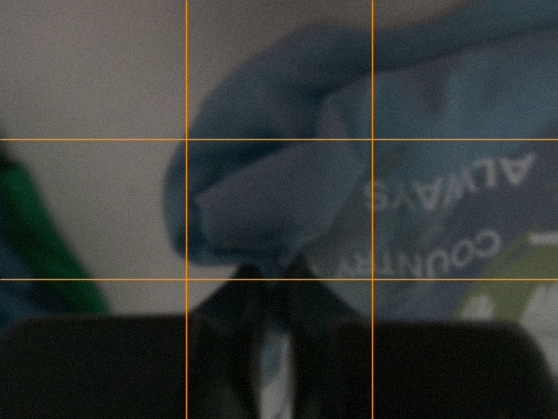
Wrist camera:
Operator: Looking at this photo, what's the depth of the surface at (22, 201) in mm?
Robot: Maybe 260 millimetres.
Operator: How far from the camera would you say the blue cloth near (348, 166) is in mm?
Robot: I'd say 133 millimetres.
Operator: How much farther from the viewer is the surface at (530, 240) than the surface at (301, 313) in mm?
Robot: 77 millimetres more distance.
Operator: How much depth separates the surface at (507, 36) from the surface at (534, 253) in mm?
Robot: 27 millimetres behind.
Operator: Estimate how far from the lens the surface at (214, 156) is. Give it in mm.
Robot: Roughly 129 millimetres from the viewpoint.
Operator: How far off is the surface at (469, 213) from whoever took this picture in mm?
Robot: Looks like 154 millimetres.
